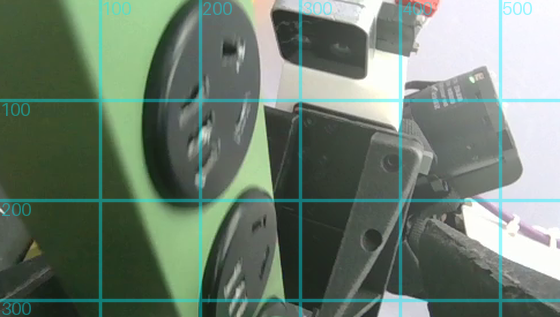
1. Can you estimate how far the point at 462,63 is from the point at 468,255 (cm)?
63.8
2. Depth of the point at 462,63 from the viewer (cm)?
69.3
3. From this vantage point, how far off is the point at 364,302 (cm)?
21.1
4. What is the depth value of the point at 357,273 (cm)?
19.0
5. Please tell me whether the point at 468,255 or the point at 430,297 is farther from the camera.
point at 430,297
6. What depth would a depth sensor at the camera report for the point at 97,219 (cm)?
6.4
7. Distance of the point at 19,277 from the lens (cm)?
9.6
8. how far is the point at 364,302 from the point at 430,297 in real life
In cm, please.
7.7
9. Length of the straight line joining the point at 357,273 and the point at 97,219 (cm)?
14.1
